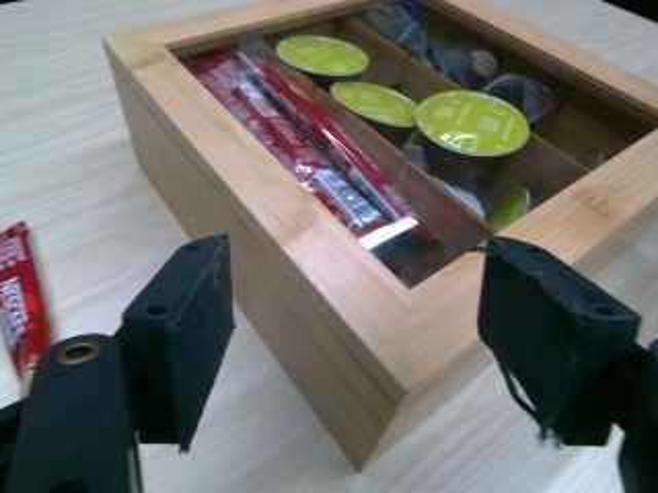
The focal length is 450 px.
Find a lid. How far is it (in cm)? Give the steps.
Pixel: (469, 122)
Opposite edges: (421, 106), (526, 141)
Size in the image = sqrt((526 - 421)**2 + (141 - 106)**2) = 111 px
Actual size ~ 5.2 cm
Distance from the camera = focal length * actual size / size in the image = 450 * 5.2 / 111 = 21.1 cm
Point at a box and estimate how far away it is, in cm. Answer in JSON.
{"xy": [364, 323], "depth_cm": 13.2}
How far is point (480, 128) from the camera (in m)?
0.21
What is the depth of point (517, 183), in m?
0.23
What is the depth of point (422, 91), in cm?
26.3
